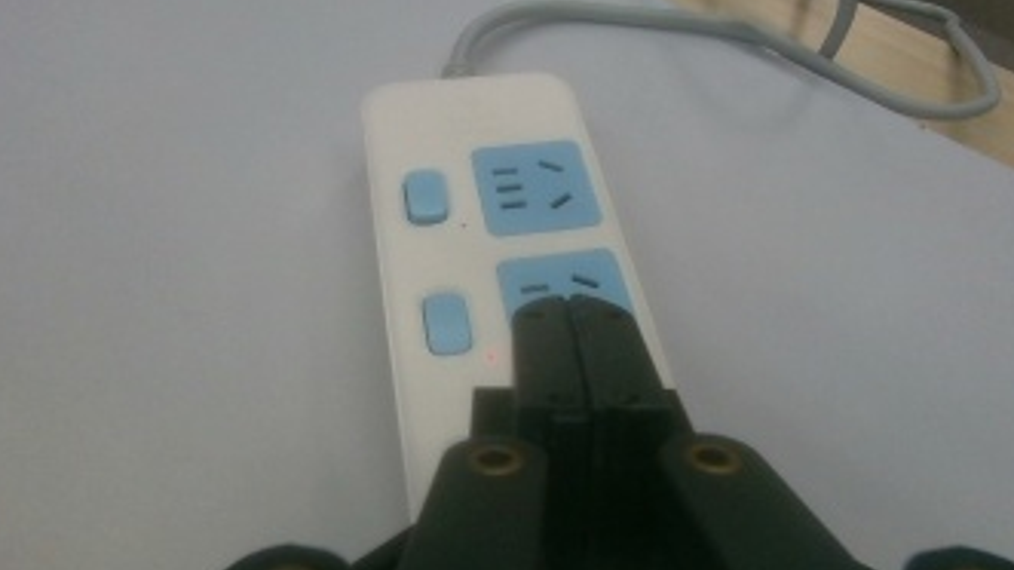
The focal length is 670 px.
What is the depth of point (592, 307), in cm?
12.4
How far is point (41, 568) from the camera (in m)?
0.17
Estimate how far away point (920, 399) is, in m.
0.21
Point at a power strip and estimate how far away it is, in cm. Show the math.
Location: (497, 228)
Edges: (384, 303), (633, 271)
Span in the image = √((633 - 384)² + (303 - 271)²) = 251 px
Real span ≈ 7.0 cm
Depth = focal length × real span / span in the image = 670 × 7.0 / 251 = 18.7 cm
